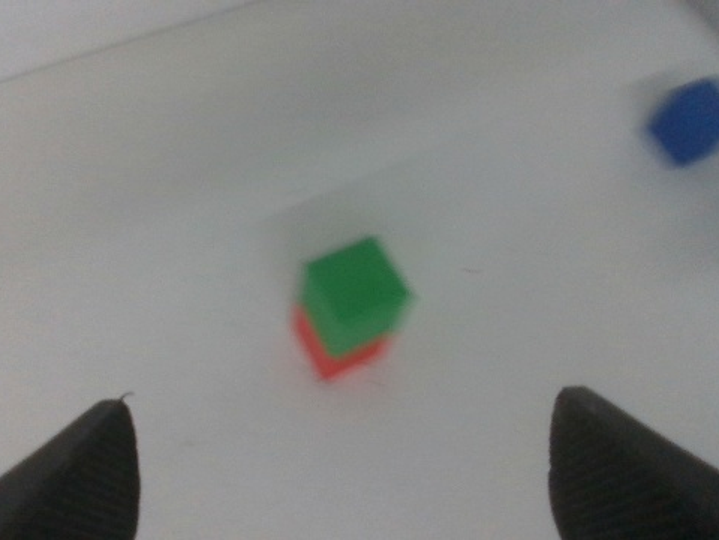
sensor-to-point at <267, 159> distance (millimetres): 573
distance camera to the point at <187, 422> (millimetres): 454
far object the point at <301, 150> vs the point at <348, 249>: point at <301, 150>
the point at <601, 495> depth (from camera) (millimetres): 100
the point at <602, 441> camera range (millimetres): 99
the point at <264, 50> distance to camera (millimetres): 636
